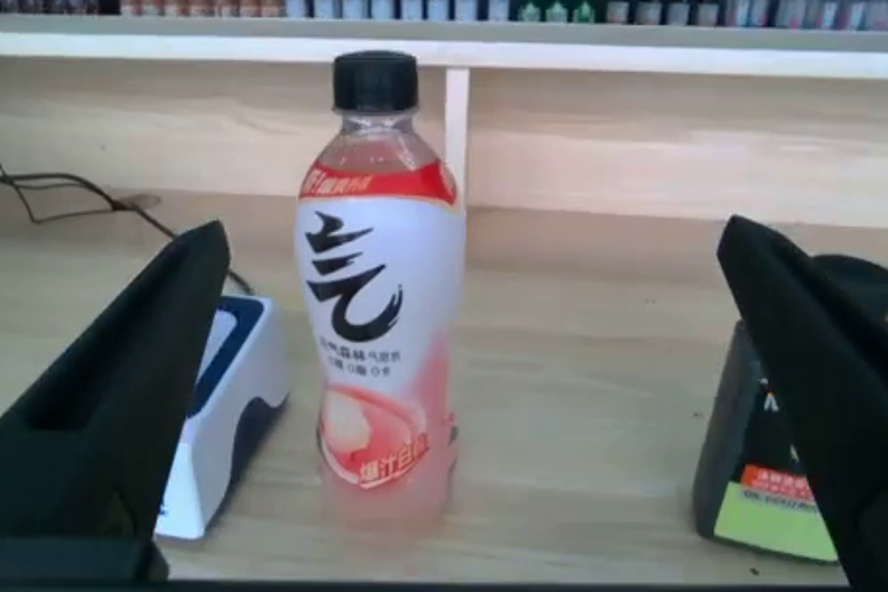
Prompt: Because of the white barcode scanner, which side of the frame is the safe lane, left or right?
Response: right

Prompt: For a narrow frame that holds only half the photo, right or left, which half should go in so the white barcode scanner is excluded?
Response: right

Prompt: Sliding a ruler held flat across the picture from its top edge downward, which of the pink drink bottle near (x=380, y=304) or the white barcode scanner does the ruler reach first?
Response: the pink drink bottle

